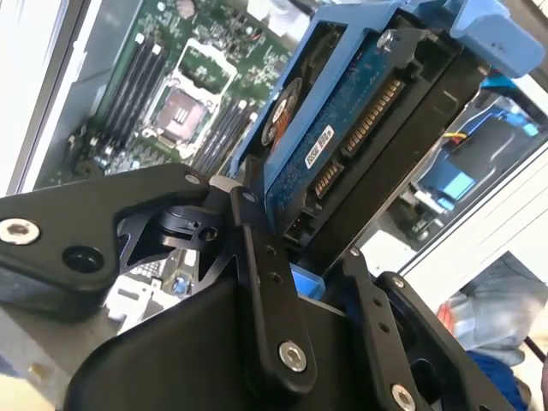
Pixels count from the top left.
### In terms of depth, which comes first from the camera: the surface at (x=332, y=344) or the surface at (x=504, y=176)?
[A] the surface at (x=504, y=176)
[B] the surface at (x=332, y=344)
B

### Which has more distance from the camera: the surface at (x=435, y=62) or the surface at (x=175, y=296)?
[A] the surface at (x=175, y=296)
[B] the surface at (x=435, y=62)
A

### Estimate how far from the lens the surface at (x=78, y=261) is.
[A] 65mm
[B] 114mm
A

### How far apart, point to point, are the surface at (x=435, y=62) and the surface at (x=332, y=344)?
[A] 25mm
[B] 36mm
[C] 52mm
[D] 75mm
D

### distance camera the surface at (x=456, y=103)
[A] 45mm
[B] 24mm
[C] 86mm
C

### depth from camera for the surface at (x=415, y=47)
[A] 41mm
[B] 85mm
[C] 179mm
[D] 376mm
B

